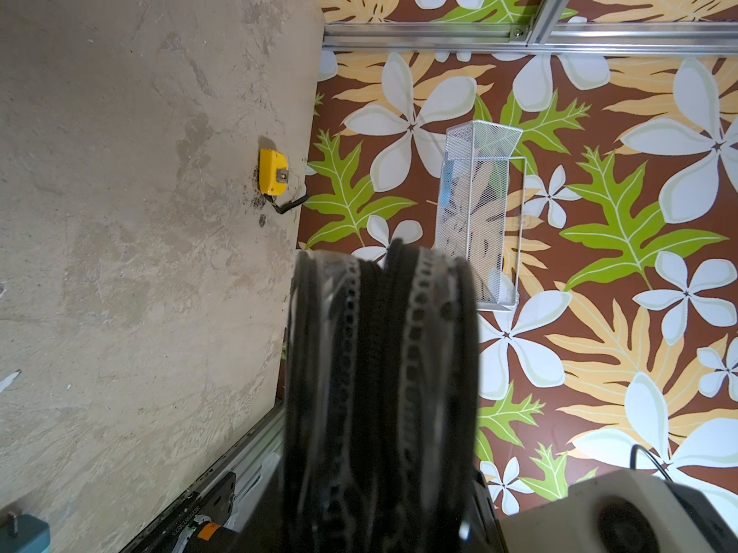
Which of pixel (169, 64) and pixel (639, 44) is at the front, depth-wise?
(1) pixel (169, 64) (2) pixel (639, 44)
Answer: (1) pixel (169, 64)
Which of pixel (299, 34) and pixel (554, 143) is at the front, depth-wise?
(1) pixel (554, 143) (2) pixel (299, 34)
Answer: (2) pixel (299, 34)
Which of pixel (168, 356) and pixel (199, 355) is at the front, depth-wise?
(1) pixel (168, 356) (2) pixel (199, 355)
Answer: (1) pixel (168, 356)
